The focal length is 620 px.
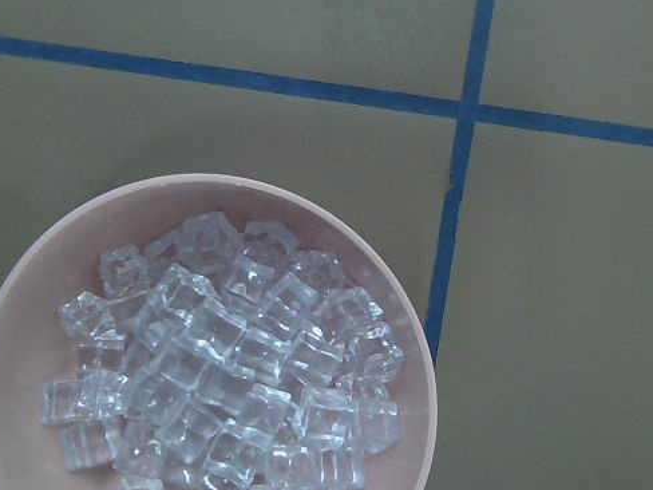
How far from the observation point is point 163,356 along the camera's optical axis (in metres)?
0.304

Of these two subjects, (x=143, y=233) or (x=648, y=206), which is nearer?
(x=143, y=233)

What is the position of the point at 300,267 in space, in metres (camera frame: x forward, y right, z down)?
(0.309, -0.013, 0.011)

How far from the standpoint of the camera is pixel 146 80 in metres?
0.361

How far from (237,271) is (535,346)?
0.177 meters

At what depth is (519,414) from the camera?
13.88 inches

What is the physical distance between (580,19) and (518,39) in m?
0.036

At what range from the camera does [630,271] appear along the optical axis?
13.83 inches

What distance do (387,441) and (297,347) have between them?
0.208 ft

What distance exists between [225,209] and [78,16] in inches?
6.28

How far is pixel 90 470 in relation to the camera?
1.024ft

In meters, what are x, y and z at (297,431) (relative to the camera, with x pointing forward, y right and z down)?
(0.299, -0.014, 0.091)

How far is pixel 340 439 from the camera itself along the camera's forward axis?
297mm

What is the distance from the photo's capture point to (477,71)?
1.164 feet

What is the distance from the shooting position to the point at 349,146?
357 mm

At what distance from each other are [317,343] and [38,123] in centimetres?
21.1

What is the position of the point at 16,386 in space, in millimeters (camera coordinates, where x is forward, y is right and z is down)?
(288, -146, 67)

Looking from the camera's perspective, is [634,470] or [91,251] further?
[634,470]

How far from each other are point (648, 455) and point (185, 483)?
10.23 inches

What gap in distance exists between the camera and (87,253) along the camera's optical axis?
11.71 inches
